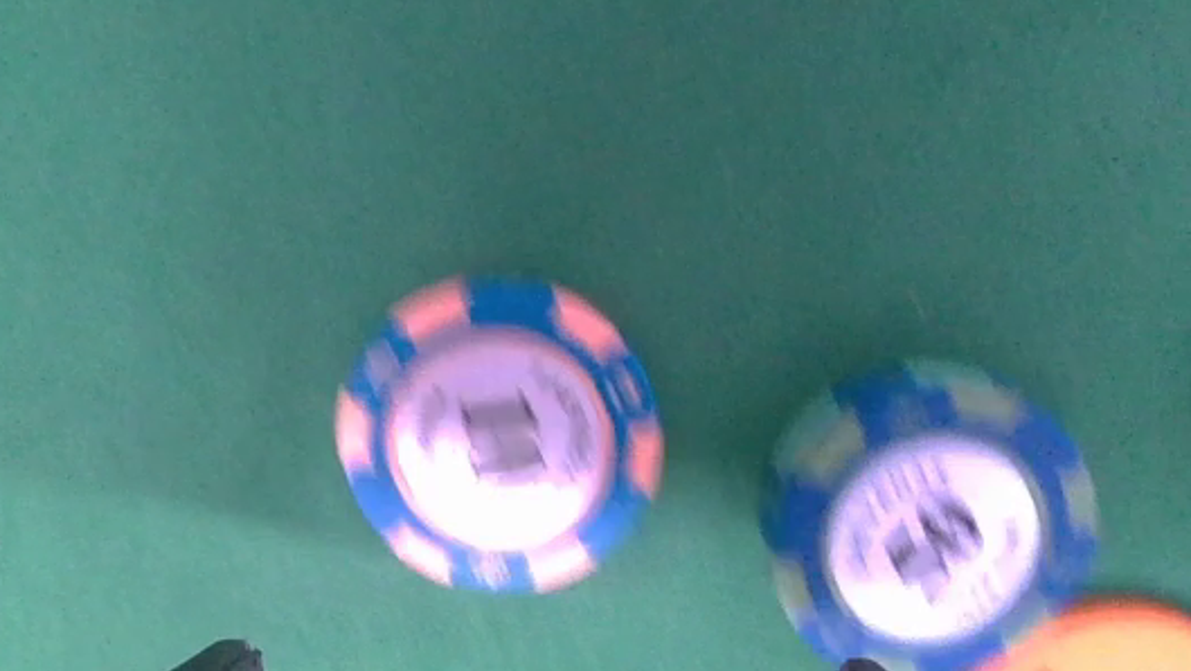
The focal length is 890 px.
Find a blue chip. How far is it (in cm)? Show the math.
Position in the image: (930, 505)
Endpoints: (788, 613), (1054, 420)
Span in pixels = √((1054 − 788)² + (613 − 420)²) = 329 px
Real span ≈ 3.9 cm
Depth = focal length × real span / span in pixels = 890 × 3.9 / 329 = 10.6 cm
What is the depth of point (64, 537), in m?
0.116
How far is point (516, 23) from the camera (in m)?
0.099
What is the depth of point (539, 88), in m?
0.101
